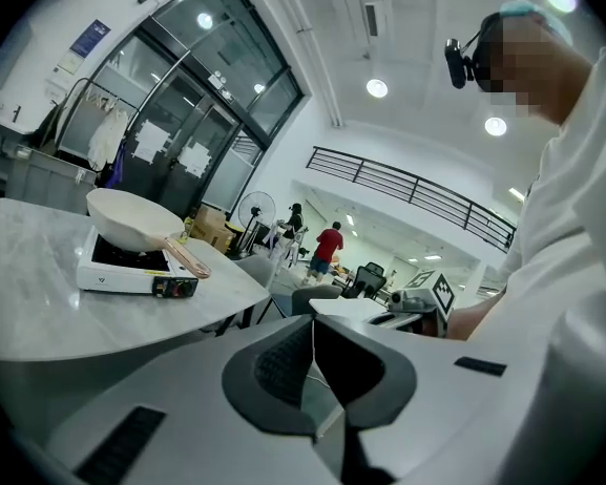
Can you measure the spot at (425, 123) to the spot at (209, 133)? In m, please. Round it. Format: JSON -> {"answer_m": 4.8}
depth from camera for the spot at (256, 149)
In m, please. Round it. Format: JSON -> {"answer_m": 3.5}
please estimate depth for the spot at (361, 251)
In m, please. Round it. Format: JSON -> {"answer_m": 6.6}
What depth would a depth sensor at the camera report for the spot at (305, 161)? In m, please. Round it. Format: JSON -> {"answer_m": 4.5}
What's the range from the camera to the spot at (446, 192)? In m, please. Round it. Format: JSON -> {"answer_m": 3.0}
